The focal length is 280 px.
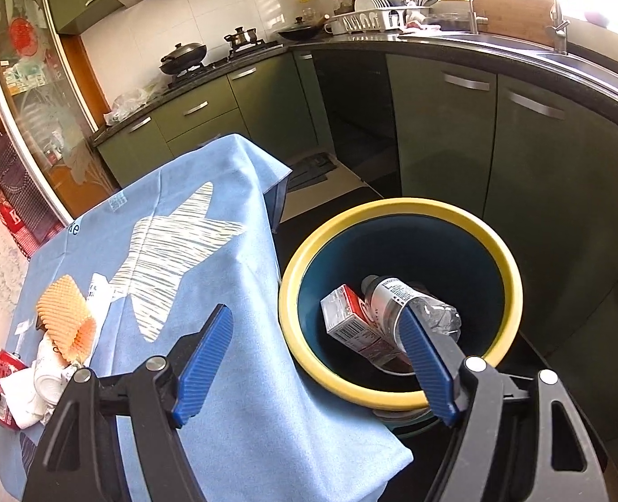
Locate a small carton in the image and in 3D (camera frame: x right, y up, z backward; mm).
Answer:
(345, 318), at (38, -71, -283)

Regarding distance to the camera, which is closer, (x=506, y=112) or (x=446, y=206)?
(x=446, y=206)

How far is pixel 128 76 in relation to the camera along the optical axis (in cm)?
132.7

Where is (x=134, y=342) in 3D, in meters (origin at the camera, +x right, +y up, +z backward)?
(-0.163, -0.087, -0.209)

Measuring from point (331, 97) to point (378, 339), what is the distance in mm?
1194

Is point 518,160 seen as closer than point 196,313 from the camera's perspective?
No

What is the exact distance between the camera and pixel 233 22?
137.9 centimetres

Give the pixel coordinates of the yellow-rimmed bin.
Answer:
(305, 286)

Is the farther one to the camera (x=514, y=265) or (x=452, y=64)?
(x=452, y=64)

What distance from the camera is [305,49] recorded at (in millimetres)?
1098

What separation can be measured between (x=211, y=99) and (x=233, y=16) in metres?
0.798

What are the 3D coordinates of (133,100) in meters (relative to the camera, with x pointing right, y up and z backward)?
(-1.147, 0.955, -1.316)

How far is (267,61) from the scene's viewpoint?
1257mm

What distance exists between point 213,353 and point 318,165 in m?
1.690

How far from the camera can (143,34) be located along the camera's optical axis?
1176 mm

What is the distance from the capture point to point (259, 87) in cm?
134.0

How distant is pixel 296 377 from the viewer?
18.1 cm

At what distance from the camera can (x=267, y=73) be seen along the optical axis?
4.266 ft

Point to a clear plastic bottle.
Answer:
[390, 300]

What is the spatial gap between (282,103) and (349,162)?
1.802 ft
